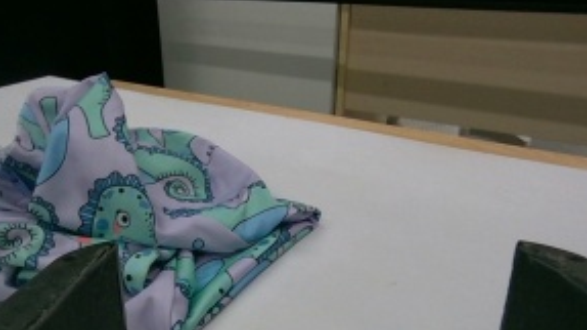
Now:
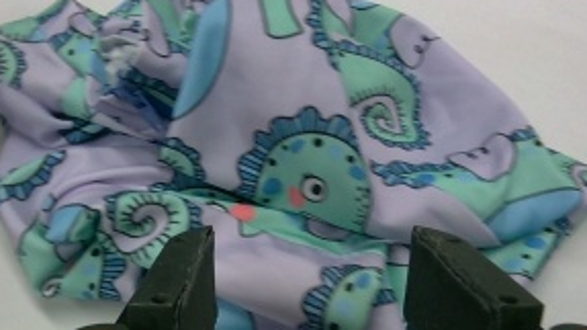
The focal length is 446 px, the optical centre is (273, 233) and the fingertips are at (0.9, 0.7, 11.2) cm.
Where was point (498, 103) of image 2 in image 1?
[247, 173]
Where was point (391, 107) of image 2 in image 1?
[187, 182]
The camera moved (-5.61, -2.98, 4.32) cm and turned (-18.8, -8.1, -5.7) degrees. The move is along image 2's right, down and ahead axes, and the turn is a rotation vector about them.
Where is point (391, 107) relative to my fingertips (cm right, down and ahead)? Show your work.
Match in image 1: (187, 182)
Lens distortion: small
Corrected for the turn = (187, 182) rotated by (18.8, 8.1, 5.7) degrees = (260, 18)
Shift in x = 260 - 391 = -131 px
Pixels from centre = 260 - 273 = -13 px
Depth = (focal length · move right - pixels from centre · move ahead) / shift = (446 · (-5.61) - (-13) · 4.32) / (-131) = (-2502.06 - (-56.16)) / (-131) = -2445.9 / (-131) = 18.7 cm
Right of the camera = (x - centre x) · depth / focal length = (391 - 273) · 18.7 / 446 = 4.9 cm
Down from the camera = (y - centre y) · depth / focal length = (107 - 233) · 18.7 / 446 = -5.3 cm
From the fingertips = (right, down, depth) - fingertips = (4.9, -5.3, 18.7) - (0.9, 0.7, 11.2) = (4.0, -6.0, 7.5) cm
Between the fingers? no
